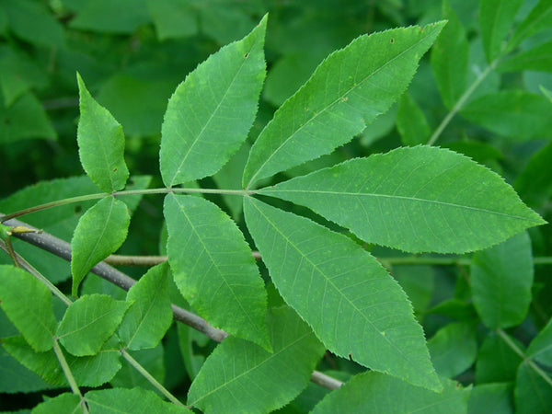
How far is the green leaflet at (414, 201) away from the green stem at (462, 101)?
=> Close to 18.2 cm.
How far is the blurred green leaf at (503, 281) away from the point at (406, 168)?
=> Close to 16.2 cm.
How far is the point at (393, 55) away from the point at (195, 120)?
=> Close to 9.6 cm.
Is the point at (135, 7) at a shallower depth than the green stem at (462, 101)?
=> No.
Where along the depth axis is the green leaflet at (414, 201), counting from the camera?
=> 37.4 cm, roughly.
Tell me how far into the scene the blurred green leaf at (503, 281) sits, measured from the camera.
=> It's 50.3 cm away.
